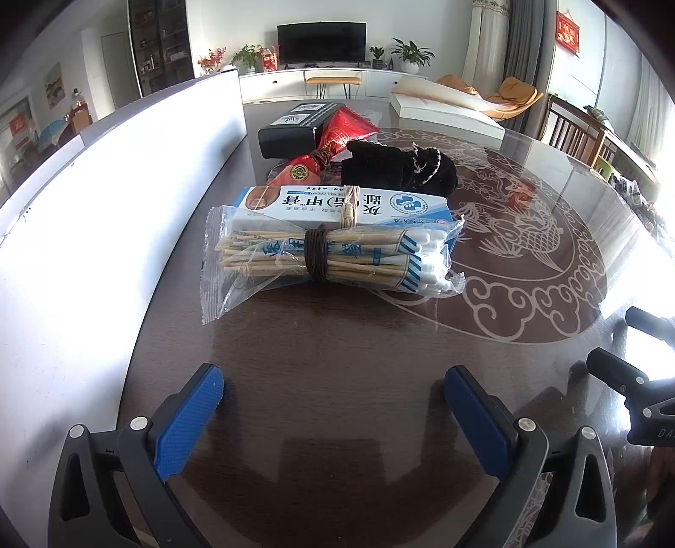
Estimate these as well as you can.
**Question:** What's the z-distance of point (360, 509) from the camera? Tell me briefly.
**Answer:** Depth: 3 inches.

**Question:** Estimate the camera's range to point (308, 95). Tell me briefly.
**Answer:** Close to 88 inches.

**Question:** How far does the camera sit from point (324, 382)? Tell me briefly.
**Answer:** Estimated at 4 inches.

